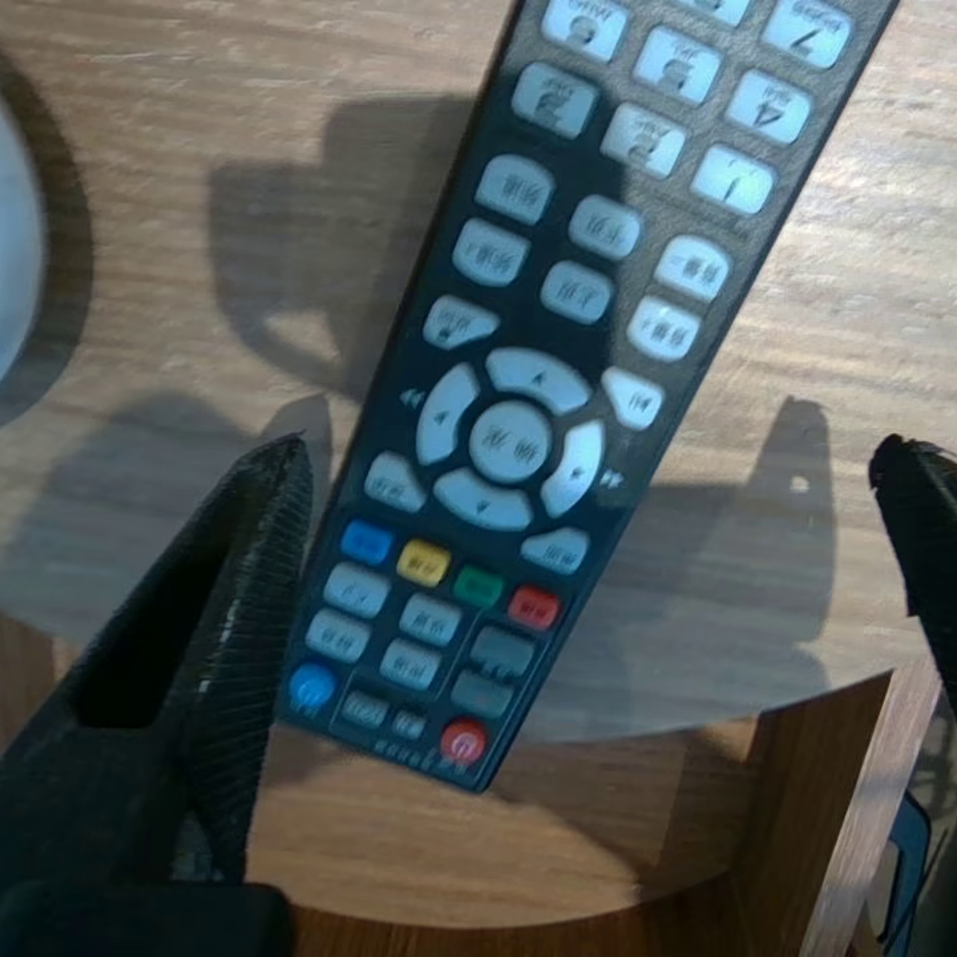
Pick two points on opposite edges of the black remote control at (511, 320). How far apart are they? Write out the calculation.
Real span: about 4.7 cm
Edges: (416, 271), (684, 409)
Apparent span = sqrt((684 - 416)^2 + (409 - 271)^2) = 301 px
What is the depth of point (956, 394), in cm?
14.9
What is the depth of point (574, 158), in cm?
12.2
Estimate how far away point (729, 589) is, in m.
0.166
